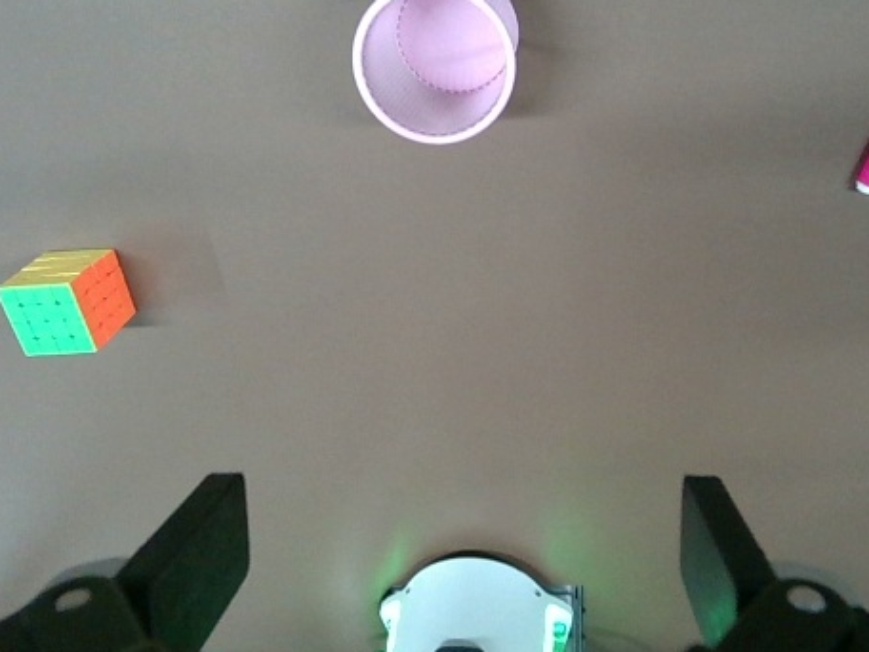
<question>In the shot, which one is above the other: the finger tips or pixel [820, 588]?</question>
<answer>the finger tips</answer>
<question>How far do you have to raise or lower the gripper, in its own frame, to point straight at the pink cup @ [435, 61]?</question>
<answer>up by 154 millimeters</answer>
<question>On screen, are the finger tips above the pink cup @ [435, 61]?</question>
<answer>no</answer>
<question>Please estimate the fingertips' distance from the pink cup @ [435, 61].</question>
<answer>approximately 382 millimeters</answer>
